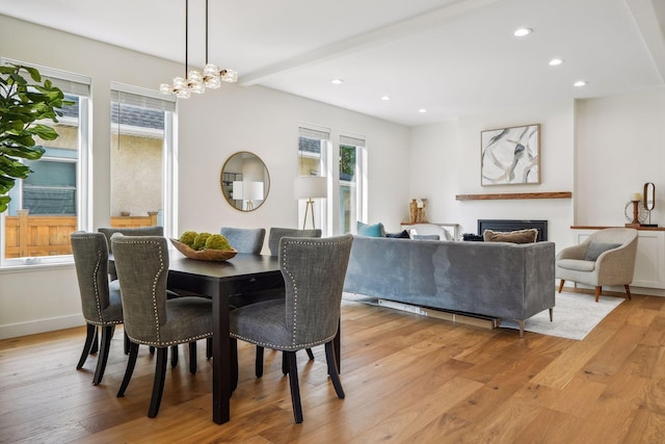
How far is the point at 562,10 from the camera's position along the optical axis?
3436 mm

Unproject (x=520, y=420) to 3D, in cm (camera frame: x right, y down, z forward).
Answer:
(93, 98, 219)

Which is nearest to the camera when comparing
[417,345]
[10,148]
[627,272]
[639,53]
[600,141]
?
[10,148]

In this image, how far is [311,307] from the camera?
217 centimetres

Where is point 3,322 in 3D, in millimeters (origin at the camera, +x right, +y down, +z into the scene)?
(-2686, 823, 3602)

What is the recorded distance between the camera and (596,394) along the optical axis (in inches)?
98.3

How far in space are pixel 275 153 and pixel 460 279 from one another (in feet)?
9.66

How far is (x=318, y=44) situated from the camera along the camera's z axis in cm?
421

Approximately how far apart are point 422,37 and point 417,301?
2.44 meters

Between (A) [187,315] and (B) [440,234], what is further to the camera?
(B) [440,234]

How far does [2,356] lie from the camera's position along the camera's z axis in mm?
3143

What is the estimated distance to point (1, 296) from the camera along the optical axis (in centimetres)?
360

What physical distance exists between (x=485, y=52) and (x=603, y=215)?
10.9ft

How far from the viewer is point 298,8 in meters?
3.46

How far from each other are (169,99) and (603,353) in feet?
15.0

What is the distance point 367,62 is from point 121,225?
9.88 ft

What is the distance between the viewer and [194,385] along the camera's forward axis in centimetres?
261

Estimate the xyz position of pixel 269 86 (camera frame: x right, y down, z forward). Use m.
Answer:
(-0.80, -1.71, 5.58)

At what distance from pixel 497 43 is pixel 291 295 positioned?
10.8 ft

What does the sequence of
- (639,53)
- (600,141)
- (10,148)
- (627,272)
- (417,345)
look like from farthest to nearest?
(600,141), (627,272), (639,53), (417,345), (10,148)

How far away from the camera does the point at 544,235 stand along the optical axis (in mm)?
6430

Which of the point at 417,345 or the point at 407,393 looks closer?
the point at 407,393

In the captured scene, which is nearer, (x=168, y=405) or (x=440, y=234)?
(x=168, y=405)
